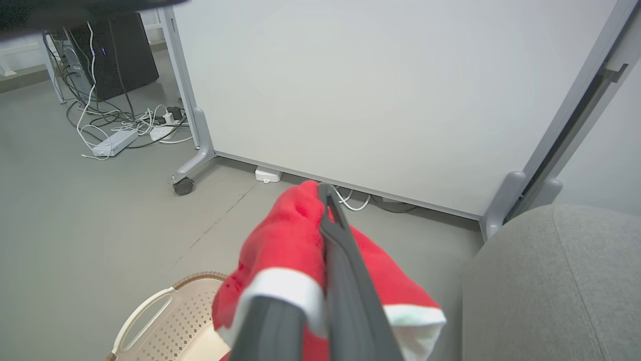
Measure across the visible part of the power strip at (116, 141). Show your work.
Physical size ≈ 20.7 cm
Edges: (96, 156), (134, 129)
Size in the image = √((134 − 96)² + (156 − 129)²) = 47 px
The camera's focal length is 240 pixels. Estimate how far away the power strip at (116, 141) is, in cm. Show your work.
Depth = focal length × physical size / size in the image = 240 × 20.7 / 47 = 105.7 cm
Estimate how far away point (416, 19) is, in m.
0.47
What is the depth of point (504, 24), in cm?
42.7
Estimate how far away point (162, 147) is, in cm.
107.5
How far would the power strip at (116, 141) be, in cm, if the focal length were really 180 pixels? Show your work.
Depth = focal length × physical size / size in the image = 180 × 20.7 / 47 = 79.3 cm
